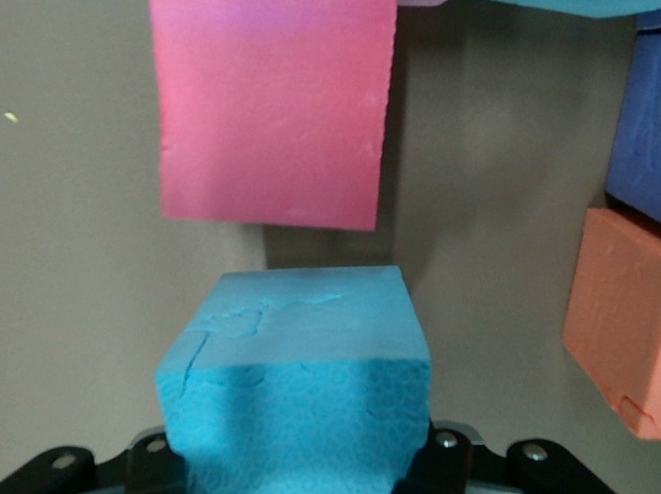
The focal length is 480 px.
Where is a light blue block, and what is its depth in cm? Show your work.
Position in the image: (294, 382)
Edge pixels: (159, 394), (429, 388)
Size in the image = √((429 - 159)² + (394 - 388)²) = 270 px
Real size ≈ 5.8 cm
Depth = focal length × real size / size in the image = 480 × 5.8 / 270 = 10.3 cm
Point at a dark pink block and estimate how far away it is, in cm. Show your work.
Position in the image: (272, 73)
Edge pixels: (160, 97), (384, 112)
Size in the image = √((384 - 160)² + (112 - 97)²) = 225 px
Real size ≈ 5.6 cm
Depth = focal length × real size / size in the image = 480 × 5.6 / 225 = 11.9 cm
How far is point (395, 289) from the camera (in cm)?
13.8
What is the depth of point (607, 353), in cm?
17.3
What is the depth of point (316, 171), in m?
0.125
